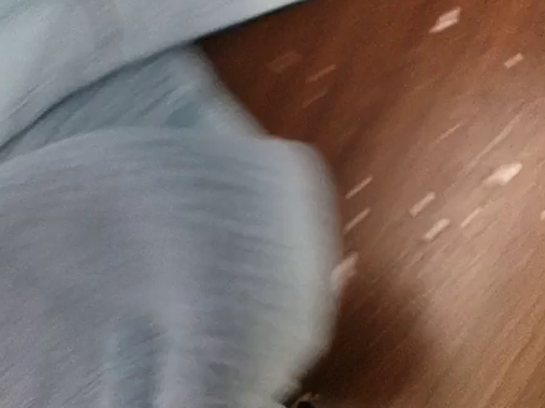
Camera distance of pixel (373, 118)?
10.2 cm
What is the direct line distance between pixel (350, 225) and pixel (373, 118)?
2.8 cm
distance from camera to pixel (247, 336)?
9.4 cm
